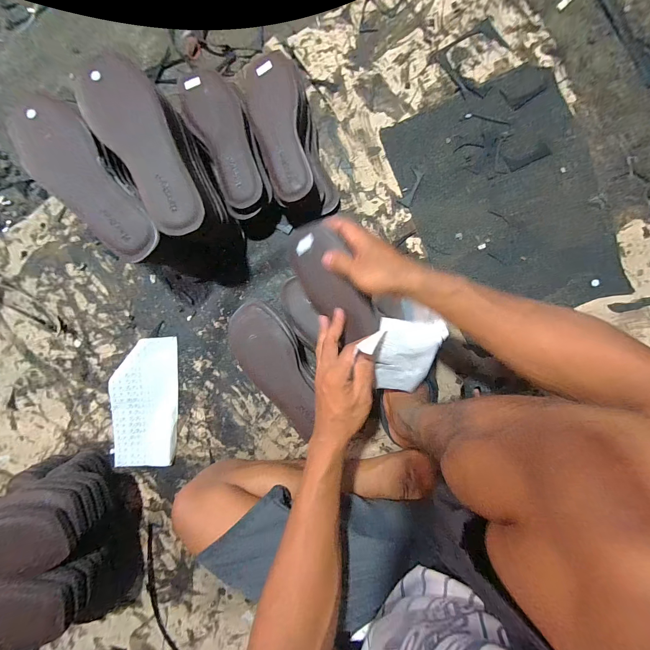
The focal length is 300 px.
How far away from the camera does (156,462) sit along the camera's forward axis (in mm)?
561

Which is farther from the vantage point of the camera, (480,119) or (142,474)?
(142,474)

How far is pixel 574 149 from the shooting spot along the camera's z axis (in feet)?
1.610

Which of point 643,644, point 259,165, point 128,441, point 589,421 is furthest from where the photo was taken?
point 128,441

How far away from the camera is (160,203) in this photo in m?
0.390

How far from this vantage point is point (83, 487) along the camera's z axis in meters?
0.473

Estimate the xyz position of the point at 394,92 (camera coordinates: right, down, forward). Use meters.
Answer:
(0.120, -0.403, 0.522)

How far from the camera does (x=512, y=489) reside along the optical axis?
0.183 m

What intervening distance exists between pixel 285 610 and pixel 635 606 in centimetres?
29.4

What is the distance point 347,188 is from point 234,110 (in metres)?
0.215

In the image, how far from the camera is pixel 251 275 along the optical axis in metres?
0.561

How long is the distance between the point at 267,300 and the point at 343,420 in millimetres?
290

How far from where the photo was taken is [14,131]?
398mm

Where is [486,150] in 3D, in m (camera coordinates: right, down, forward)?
(0.273, -0.296, 0.511)

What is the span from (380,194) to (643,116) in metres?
0.443

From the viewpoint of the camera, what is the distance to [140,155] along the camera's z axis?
38.9 centimetres

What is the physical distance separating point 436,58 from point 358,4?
6.70 inches

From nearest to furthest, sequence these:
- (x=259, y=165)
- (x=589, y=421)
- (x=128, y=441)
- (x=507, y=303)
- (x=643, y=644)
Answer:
(x=643, y=644)
(x=589, y=421)
(x=507, y=303)
(x=259, y=165)
(x=128, y=441)

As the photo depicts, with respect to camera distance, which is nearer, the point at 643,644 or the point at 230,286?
the point at 643,644

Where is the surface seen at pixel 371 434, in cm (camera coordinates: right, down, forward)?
(8.7, 20.4, 56.0)

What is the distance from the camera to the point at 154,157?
1.271 ft

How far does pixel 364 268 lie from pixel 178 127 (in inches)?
13.48
